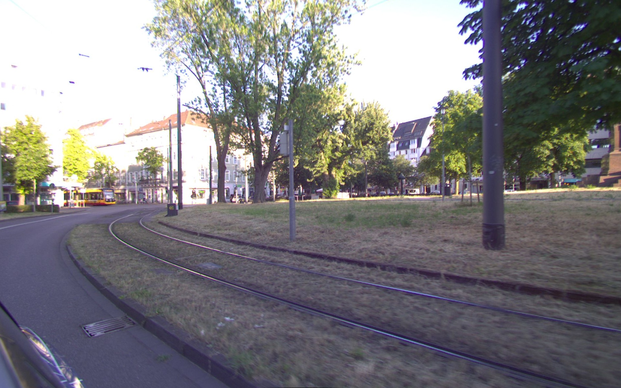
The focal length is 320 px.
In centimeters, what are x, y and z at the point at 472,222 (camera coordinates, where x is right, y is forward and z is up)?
(515, 996, -88)

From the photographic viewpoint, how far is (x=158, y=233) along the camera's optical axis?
1350 centimetres

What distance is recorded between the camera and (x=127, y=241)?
1091cm

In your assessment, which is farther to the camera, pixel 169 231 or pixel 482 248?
pixel 169 231

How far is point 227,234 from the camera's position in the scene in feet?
34.3

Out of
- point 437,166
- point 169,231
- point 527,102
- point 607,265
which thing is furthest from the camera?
point 437,166

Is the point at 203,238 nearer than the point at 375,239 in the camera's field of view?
No

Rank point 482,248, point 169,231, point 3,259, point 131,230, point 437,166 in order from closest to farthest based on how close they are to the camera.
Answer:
point 482,248
point 3,259
point 169,231
point 131,230
point 437,166

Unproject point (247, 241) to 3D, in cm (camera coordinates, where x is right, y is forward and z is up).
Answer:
(-169, 933, -136)

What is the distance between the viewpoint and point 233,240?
9592 mm

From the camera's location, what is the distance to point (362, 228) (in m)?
9.76

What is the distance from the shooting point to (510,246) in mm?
6329

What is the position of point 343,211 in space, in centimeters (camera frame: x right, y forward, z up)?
(186, 1594, -92)

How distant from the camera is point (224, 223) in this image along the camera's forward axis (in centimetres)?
1357

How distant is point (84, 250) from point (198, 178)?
2676 inches

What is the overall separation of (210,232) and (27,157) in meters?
32.1

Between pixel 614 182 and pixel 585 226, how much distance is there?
22926 millimetres

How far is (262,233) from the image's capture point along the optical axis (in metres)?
9.98

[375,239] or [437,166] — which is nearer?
[375,239]

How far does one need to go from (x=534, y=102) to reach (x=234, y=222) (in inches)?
421

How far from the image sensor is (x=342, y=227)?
10208mm

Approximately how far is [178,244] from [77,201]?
60.6 meters

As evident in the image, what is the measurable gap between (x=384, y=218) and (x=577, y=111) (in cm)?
686
